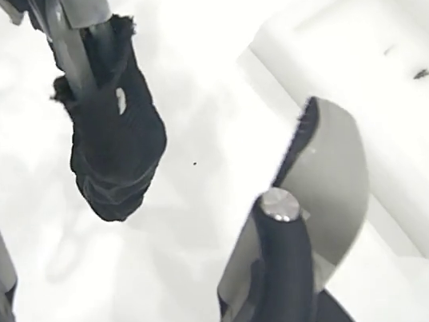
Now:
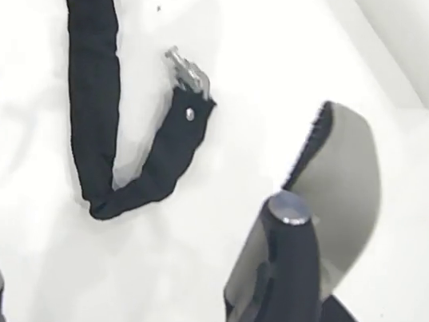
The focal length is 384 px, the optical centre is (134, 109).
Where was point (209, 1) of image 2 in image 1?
[232, 161]
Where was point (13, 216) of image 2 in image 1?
out of view
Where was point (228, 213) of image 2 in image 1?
out of view
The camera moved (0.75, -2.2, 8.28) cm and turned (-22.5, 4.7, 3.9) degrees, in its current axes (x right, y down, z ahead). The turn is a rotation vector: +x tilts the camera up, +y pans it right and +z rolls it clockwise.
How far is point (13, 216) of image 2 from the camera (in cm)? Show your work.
Match in image 1: out of view, so can't triangulate
Depth by eye ≈ 29.2 cm
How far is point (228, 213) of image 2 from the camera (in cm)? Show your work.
Match in image 1: out of view, so can't triangulate
Depth by eye ≈ 29.6 cm
